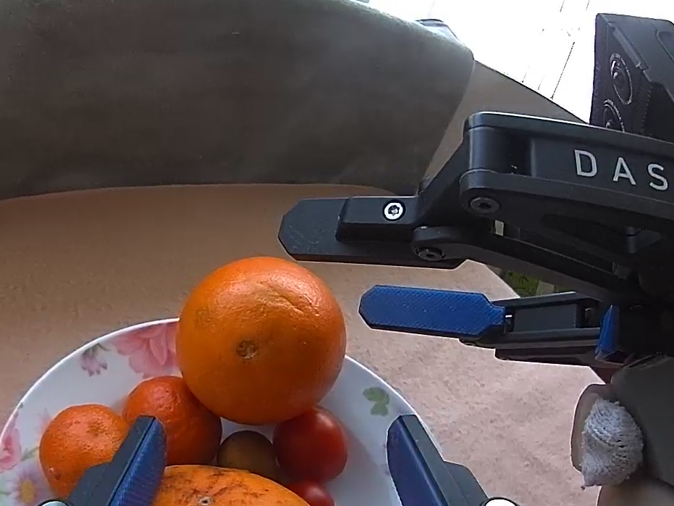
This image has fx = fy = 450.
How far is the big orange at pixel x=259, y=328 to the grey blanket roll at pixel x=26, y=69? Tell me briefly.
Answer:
roughly 21.9 cm
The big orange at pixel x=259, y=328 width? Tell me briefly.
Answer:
Around 6.0 cm across.
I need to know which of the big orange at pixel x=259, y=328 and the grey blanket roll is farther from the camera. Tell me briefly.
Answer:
the grey blanket roll
